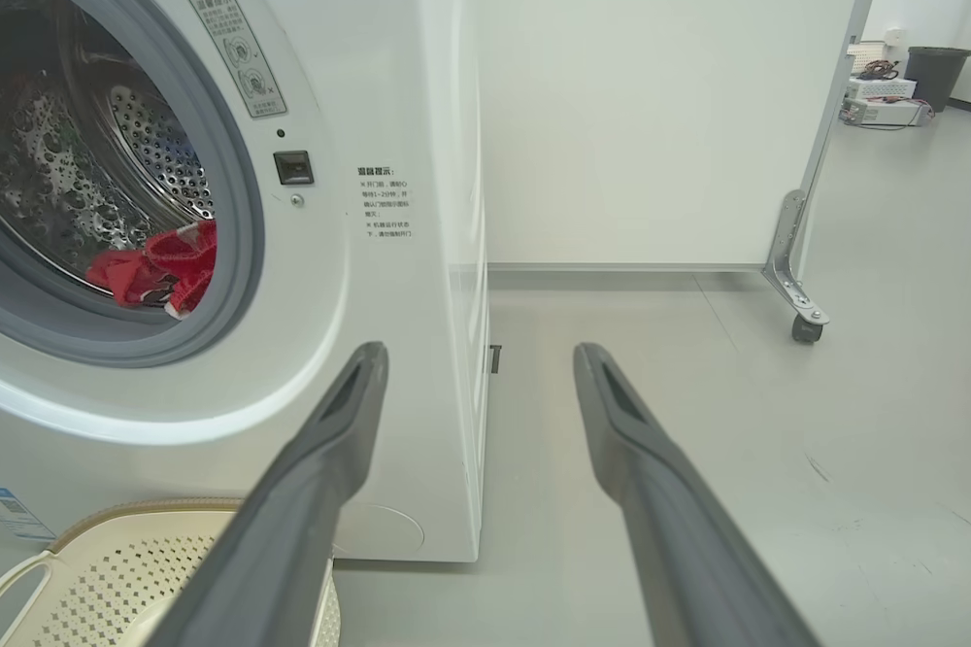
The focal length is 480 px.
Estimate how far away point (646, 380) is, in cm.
74.9
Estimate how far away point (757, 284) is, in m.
0.965
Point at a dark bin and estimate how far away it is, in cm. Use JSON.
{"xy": [938, 75], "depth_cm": 206.3}
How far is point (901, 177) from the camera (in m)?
1.405
